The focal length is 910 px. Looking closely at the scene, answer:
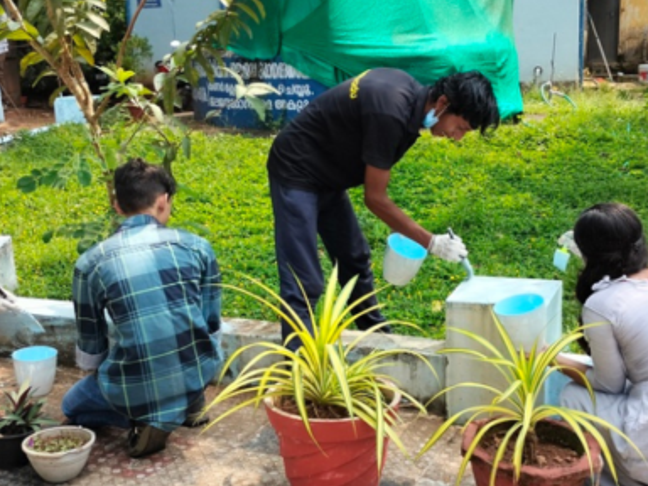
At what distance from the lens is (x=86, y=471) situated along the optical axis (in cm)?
357

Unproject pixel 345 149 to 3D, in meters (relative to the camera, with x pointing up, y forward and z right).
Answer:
(0.41, 3.97, 0.09)

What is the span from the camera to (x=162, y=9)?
45.6 ft

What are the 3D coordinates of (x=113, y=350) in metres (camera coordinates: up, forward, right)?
(-0.42, 3.59, -0.81)

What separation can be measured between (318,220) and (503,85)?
7.26m

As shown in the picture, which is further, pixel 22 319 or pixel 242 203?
pixel 242 203

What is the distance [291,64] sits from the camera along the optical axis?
11.0m

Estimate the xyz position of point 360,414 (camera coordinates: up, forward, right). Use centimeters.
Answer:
(-56, 297, 12)

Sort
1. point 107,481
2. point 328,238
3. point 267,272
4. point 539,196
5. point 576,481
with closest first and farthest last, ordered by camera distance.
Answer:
point 576,481 < point 107,481 < point 328,238 < point 267,272 < point 539,196

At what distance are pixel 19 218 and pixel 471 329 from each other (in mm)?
4542

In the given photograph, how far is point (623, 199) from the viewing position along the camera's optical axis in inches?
258

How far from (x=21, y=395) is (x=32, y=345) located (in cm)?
110

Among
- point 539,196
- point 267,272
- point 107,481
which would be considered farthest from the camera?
point 539,196

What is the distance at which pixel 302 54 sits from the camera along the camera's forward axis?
10874 mm

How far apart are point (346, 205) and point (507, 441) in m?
1.80

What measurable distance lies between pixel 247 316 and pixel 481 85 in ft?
6.21

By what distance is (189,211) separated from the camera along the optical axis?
6.94 m

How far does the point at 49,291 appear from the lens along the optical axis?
212 inches

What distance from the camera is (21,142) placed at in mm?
10073

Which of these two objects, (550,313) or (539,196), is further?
(539,196)

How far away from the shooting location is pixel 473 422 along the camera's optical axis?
317cm

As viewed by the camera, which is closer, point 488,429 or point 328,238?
point 488,429

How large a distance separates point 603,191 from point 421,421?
355 cm
